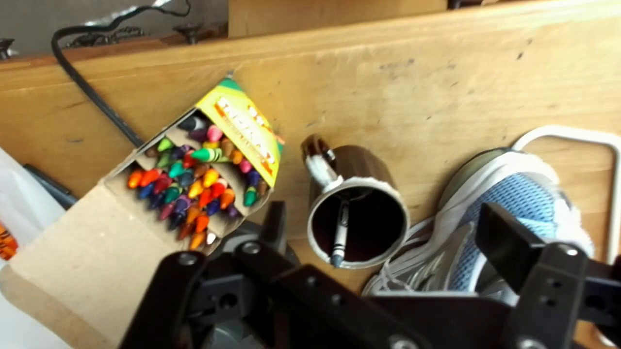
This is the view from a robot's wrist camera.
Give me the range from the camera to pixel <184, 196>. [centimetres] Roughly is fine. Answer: It's about 22 centimetres away.
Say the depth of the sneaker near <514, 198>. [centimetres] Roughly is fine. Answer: It's about 27 centimetres away.
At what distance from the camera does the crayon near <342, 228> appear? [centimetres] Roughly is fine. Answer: 29 centimetres or so.
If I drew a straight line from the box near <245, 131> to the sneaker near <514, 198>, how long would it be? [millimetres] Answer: Just about 205 millimetres.
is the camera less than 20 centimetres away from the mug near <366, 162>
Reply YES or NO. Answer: NO
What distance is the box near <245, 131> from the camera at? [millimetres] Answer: It's roughly 254 millimetres from the lens.
